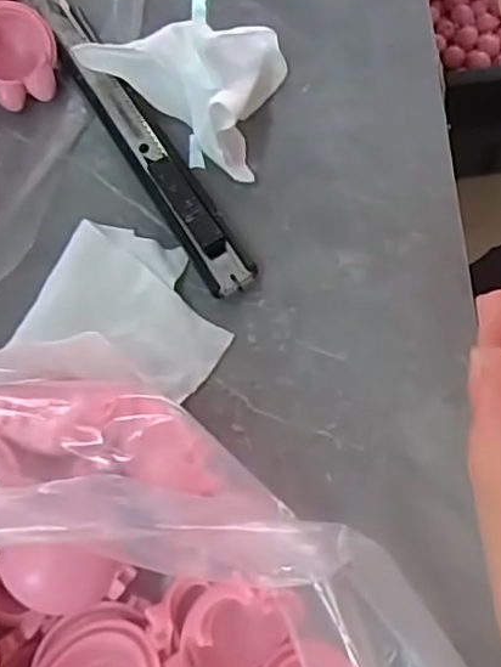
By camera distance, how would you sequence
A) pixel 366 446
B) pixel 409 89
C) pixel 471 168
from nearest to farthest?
pixel 366 446, pixel 409 89, pixel 471 168

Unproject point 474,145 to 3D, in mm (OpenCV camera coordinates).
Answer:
(316, -265, 958)

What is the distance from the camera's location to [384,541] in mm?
185

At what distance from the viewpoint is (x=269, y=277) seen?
0.209m

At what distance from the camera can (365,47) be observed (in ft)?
0.754

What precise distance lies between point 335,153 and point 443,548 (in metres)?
0.120

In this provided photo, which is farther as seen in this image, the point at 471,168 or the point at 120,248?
the point at 471,168

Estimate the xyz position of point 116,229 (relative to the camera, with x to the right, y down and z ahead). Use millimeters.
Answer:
(-42, -33, 217)

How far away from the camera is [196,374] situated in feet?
0.663

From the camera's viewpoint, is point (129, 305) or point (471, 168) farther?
point (471, 168)

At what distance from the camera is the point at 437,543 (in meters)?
0.183

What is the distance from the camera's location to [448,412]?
19.1 centimetres

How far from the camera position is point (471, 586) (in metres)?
0.181

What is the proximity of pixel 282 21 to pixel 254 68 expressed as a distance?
3.9 cm

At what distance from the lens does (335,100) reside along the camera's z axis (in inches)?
8.85

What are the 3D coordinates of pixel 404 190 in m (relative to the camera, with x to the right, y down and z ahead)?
(0.048, -0.044, 0.212)

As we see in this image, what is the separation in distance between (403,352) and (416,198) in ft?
0.160

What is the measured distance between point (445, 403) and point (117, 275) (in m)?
0.101

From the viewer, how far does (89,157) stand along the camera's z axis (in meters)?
0.229

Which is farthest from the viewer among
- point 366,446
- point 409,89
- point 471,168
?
point 471,168

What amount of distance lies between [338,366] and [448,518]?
1.92 inches

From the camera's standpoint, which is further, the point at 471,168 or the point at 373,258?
the point at 471,168

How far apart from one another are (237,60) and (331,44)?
0.137 ft
